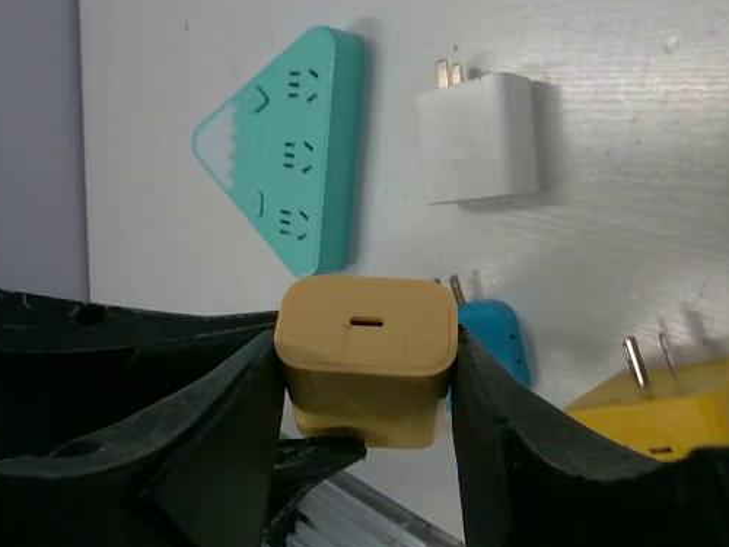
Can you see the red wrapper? no
Looking at this photo, what's the depth of the teal triangular socket at <289, 146>? Answer in millimetres. No need to be exact. The depth is 354 mm.
Find a white charger and give the pixel. <478, 142>
Work out how far the surface at <506, 299> is from the camera's viewpoint. Answer in millimetres. No need to be exact. That's 298 mm.
Find a plug. Give the pixel, then the depth in millimetres. <366, 349>, 130 mm
